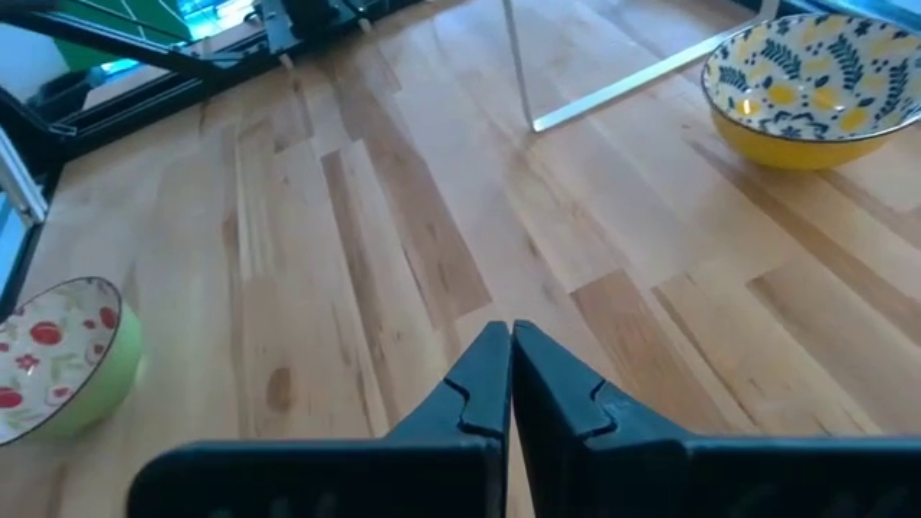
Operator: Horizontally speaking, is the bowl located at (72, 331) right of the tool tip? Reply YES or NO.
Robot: NO
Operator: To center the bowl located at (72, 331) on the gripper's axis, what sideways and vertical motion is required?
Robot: left: 0.316 meters, down: 0.120 meters
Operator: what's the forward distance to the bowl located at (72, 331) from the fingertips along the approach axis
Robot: 0.216 meters
